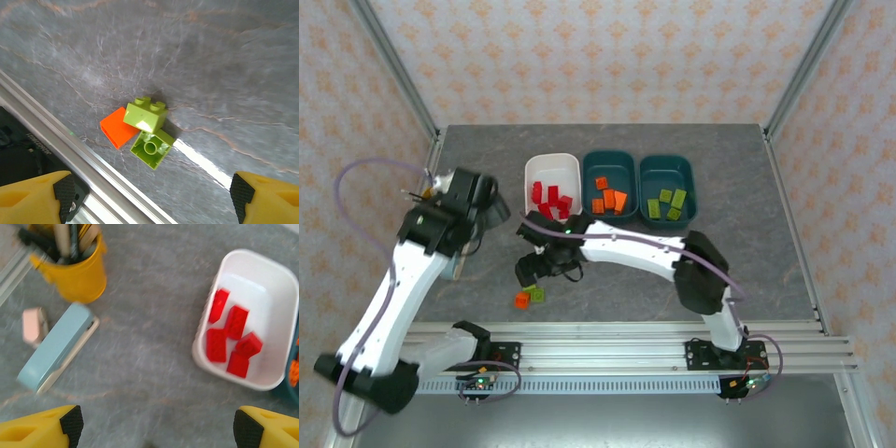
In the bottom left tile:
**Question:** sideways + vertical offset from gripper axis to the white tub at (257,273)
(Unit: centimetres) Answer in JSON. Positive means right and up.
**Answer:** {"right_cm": 20.5, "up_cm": 2.7}

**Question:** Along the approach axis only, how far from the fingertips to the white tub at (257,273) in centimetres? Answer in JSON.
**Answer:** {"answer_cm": 35.9}

